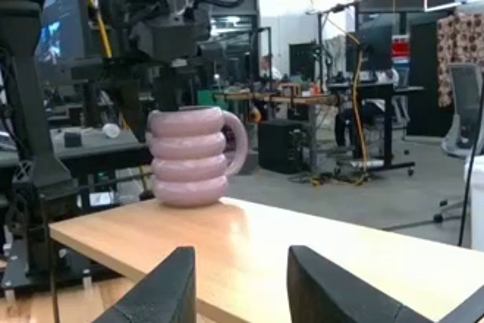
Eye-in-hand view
- In this wrist-cam shot, is the ribbed pale purple ceramic mug at x=194, y=156 on the left or the right side of the fingers?
- left
- fingertips to the ribbed pale purple ceramic mug at x=194, y=156, forward component along the approach axis only?
- 15.7 inches
